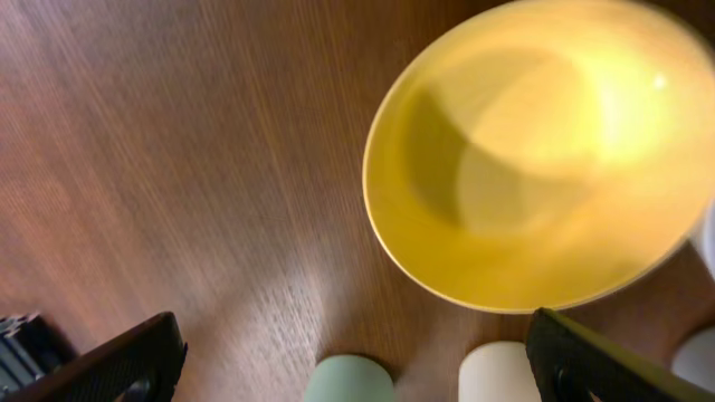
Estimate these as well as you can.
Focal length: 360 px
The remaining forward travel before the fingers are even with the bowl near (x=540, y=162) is 3.6 inches.
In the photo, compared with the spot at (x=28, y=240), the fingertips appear lower.
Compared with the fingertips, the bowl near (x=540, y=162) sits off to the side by 3.4 inches to the right.
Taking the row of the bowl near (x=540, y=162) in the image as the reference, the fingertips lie below it.
